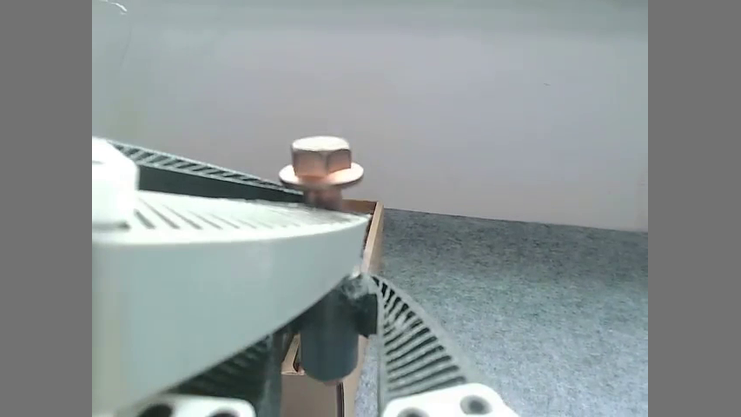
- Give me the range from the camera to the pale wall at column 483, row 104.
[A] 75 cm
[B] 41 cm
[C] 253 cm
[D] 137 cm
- [B]
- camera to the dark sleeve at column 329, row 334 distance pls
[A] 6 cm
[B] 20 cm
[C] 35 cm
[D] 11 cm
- [D]
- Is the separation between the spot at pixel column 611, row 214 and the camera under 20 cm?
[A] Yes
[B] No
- [B]
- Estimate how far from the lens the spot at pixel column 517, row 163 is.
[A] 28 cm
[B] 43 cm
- [B]
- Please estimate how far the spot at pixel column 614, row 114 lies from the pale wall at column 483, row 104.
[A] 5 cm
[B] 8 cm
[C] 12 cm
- [C]
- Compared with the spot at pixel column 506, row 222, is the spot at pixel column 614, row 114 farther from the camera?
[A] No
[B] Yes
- [A]
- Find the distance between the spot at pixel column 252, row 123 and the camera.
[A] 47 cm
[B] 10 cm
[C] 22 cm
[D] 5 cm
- [A]
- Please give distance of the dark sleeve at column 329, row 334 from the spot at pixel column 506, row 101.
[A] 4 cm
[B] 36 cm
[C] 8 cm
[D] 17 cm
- [B]
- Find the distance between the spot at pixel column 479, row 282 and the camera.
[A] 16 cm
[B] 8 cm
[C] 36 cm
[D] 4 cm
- [C]
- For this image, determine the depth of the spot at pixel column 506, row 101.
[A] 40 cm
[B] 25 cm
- [A]
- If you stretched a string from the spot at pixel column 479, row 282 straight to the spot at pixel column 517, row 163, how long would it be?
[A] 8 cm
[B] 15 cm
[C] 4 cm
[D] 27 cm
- [B]
